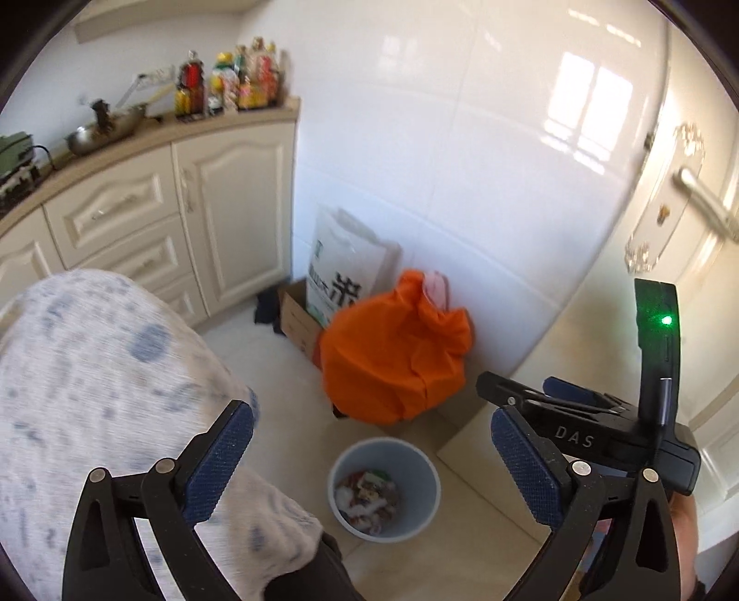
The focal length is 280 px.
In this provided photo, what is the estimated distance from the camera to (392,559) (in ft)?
2.018

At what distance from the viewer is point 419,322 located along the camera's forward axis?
2.240 feet

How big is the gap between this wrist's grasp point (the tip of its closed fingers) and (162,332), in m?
0.185

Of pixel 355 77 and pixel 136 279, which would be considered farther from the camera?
pixel 136 279

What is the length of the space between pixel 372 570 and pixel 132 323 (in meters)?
0.825

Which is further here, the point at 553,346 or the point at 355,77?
the point at 355,77

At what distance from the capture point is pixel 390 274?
769 millimetres

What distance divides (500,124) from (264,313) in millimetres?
1034

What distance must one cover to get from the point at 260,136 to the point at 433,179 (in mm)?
549

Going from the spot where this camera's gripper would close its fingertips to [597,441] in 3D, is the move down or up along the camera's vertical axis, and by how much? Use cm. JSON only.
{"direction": "down", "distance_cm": 2.3}

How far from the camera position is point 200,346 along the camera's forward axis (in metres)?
0.247

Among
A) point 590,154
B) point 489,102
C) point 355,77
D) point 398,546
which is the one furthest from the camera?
point 398,546

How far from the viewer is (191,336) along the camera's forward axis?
244mm

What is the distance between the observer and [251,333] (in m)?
1.089

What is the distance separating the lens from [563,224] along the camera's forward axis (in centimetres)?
42.9

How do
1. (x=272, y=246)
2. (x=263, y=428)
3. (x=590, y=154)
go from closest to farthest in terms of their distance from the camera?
(x=590, y=154) < (x=263, y=428) < (x=272, y=246)

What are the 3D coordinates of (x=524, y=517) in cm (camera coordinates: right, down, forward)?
(48.8, 61.6, 66.1)

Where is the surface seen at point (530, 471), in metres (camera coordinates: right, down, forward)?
(0.051, 0.047, 0.072)

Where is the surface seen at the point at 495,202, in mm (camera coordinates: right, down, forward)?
(253, -244, 510)

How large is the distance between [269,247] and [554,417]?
108.4cm

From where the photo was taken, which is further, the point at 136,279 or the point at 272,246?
the point at 272,246

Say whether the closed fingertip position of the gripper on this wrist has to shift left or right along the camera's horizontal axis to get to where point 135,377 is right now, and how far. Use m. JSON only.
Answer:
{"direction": "left", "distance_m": 0.177}

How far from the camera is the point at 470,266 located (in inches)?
24.59

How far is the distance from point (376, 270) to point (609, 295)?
53.9 centimetres

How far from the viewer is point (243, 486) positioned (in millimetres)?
165

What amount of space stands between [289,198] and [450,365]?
0.792 m

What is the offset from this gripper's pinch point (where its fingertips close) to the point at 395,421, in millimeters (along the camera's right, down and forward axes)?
(57, 192, 509)
